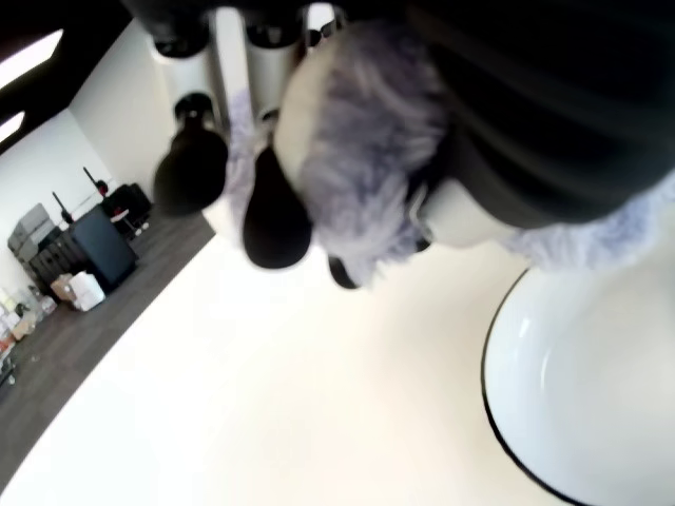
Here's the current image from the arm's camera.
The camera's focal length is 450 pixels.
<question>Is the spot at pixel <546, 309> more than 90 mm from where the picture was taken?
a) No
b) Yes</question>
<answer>b)</answer>
